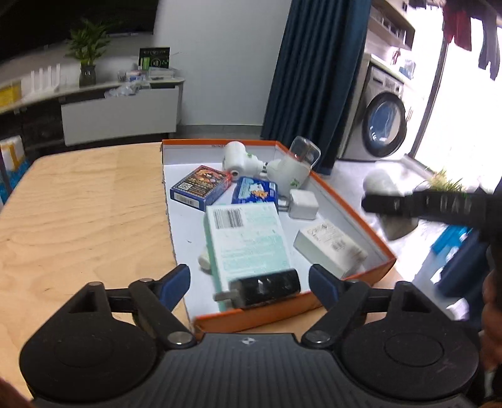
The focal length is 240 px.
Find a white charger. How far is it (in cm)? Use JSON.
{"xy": [302, 204], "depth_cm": 32.0}
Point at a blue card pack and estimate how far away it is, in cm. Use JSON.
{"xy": [200, 185], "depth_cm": 32.4}
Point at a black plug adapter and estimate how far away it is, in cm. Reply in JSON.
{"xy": [263, 288], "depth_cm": 16.4}
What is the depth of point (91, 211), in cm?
26.9
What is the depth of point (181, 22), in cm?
105.4
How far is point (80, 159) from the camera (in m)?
0.379
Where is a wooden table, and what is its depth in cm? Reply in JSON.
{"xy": [81, 213], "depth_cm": 26.1}
